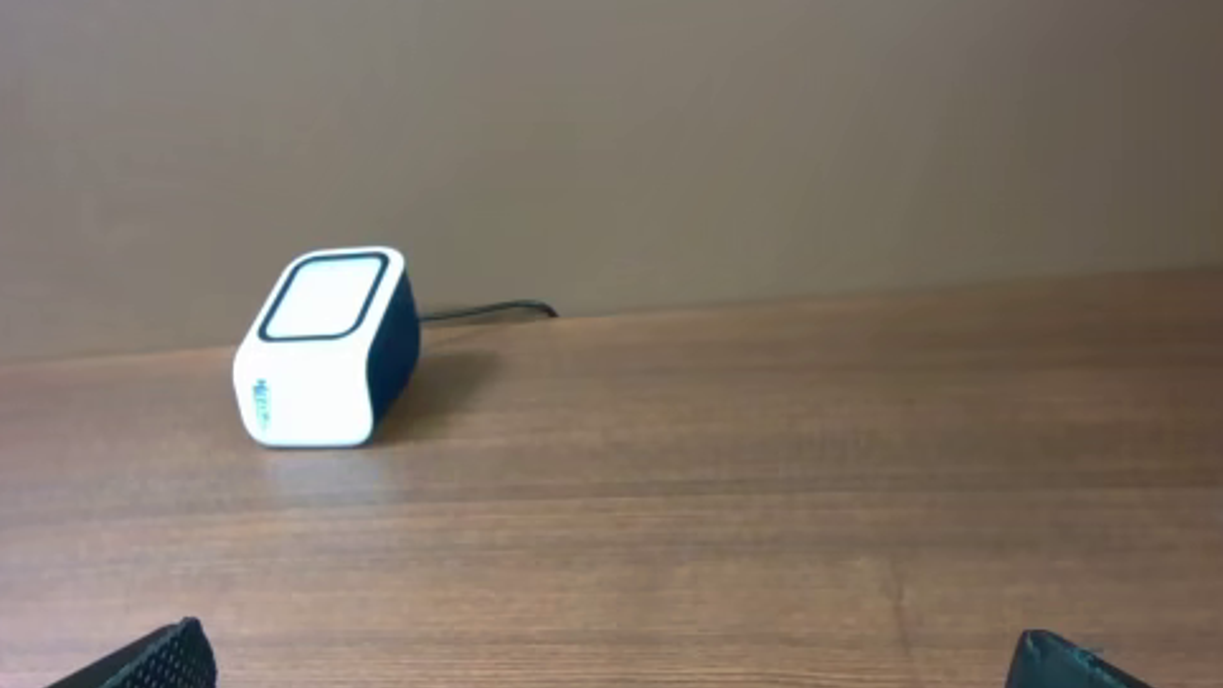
Please tell me the depth of the scanner located at (326, 346) as seen from the camera. Use mm. Roughly is fine.
485

How broad is the scanner located at (326, 346) in mm? Roughly is fine.
108

